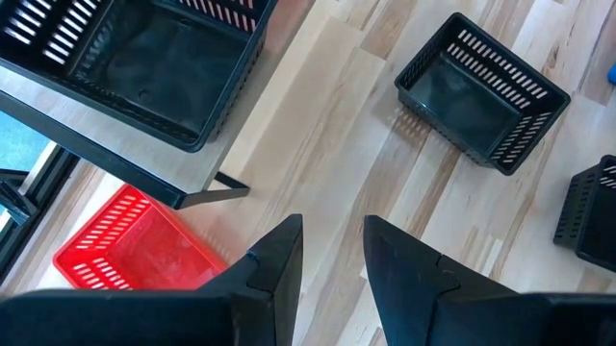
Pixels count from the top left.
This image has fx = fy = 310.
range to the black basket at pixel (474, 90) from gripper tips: 36 cm
